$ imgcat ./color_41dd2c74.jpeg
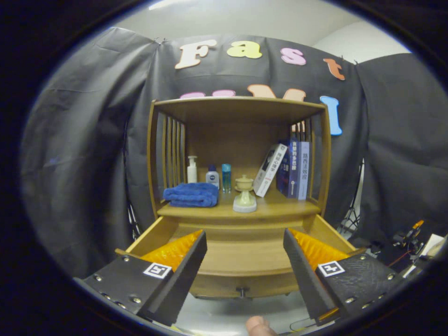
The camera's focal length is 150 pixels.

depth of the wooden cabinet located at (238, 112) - 53.1 centimeters
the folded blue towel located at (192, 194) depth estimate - 48.2 centimeters
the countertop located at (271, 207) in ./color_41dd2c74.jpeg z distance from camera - 46.8 centimeters
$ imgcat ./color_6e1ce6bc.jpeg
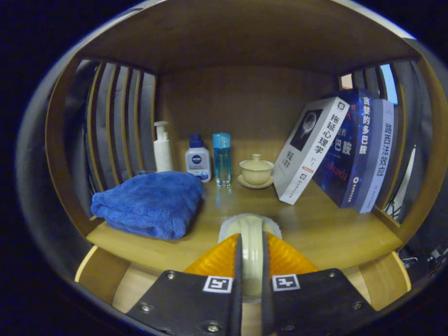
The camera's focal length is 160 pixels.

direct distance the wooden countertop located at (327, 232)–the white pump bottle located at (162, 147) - 41.1 centimeters
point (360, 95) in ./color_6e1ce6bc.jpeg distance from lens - 16.5 centimeters
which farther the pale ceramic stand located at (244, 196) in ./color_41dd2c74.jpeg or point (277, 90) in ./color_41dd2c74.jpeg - Point (277, 90) in ./color_41dd2c74.jpeg
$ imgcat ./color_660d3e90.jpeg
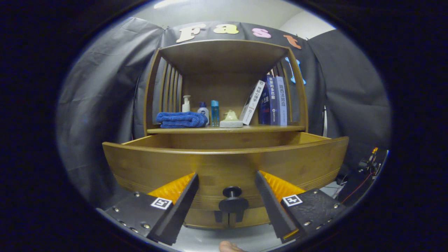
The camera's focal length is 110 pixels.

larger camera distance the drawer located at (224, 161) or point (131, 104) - Point (131, 104)
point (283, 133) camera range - 43.5 centimeters
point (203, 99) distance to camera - 65.5 centimeters
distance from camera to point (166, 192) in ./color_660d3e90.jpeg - 8.6 centimeters
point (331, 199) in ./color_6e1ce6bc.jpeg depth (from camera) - 28.5 centimeters
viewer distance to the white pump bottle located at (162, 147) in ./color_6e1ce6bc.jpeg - 38.6 centimeters
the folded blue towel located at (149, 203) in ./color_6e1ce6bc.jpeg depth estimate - 20.7 centimeters
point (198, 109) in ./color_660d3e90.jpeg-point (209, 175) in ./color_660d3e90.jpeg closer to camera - Point (209, 175) in ./color_660d3e90.jpeg
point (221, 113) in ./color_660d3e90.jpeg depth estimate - 66.6 centimeters
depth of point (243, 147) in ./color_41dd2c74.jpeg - 75.2 centimeters
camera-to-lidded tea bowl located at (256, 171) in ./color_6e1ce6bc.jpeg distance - 33.2 centimeters
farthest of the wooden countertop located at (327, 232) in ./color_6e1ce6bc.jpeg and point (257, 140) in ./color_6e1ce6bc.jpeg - Point (257, 140) in ./color_6e1ce6bc.jpeg
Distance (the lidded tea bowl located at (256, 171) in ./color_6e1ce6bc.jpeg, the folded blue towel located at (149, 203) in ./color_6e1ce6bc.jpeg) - 22.3 centimeters
